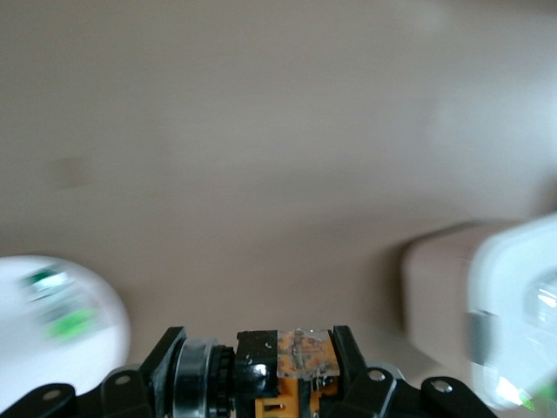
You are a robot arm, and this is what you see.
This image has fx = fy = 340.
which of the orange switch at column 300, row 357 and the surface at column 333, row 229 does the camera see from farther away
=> the surface at column 333, row 229
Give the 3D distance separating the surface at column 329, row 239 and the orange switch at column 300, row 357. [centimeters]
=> about 35.8 centimeters
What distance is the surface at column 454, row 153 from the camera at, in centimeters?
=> about 60.4 centimeters
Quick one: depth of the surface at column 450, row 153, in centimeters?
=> about 59.9 centimeters
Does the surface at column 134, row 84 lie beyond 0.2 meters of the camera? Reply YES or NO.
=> YES
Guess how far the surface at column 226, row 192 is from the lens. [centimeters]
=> about 41.3 centimeters
